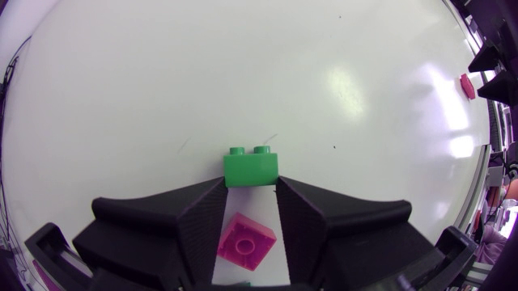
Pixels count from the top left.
Q: is the small green brick located at <251, 168> thinner than 0.03 metres across
Reply YES or NO.
A: YES
Q: Work out how long the small green brick located at <251, 168> is. No need to be exact.
A: about 0.03 metres
Q: Say the depth of the small green brick located at <251, 168>. No need to be exact.
A: about 0.10 metres
